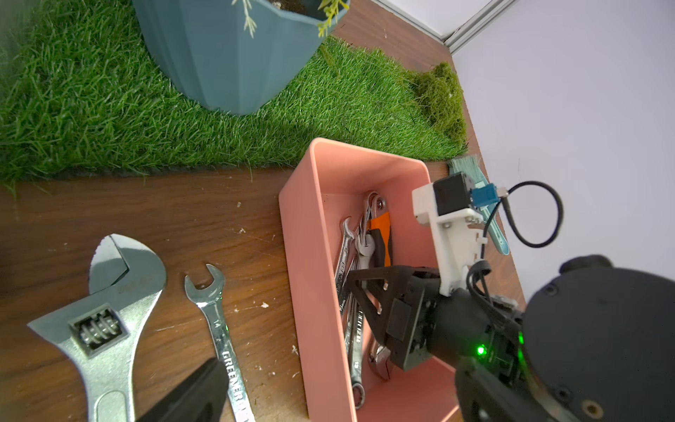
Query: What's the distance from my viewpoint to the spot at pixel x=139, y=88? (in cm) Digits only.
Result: 18.3
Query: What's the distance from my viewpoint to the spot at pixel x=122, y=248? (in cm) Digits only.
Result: 16.2
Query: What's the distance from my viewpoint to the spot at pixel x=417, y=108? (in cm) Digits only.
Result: 42.1
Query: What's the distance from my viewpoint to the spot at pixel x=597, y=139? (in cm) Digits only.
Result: 51.4
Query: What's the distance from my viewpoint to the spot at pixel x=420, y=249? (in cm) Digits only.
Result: 28.2
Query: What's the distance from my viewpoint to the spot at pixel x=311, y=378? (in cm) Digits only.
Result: 20.5
